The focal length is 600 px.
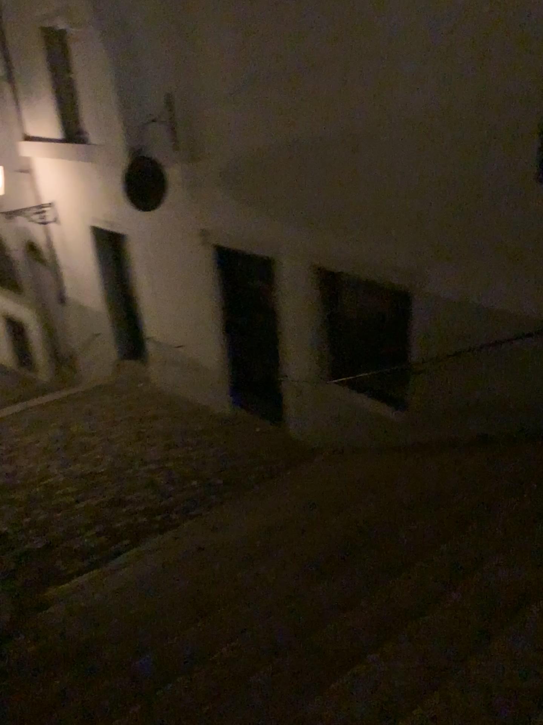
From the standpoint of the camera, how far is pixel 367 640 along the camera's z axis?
234cm

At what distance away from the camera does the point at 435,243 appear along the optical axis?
456 cm

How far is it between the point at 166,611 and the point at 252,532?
1.05 m

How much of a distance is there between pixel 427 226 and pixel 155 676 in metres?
3.49

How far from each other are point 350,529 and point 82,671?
1.67 m

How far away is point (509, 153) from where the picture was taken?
153 inches

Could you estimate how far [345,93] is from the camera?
4812 millimetres

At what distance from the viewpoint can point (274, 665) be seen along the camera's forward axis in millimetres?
2385

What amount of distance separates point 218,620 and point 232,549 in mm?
1113

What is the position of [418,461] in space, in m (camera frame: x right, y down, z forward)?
(1.17, 0.85, 4.78)

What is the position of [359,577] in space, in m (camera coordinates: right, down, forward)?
(0.44, 1.09, 2.95)

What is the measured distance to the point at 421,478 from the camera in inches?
169

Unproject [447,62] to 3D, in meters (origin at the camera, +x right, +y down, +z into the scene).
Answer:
(1.17, -1.94, 4.00)

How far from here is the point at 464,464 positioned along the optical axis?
4320mm

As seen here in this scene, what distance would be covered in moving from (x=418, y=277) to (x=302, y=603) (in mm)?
2844

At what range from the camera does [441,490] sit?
152 inches

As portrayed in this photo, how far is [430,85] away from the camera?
13.6 feet

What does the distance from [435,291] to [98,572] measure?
3426mm

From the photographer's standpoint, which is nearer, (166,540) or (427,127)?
(427,127)
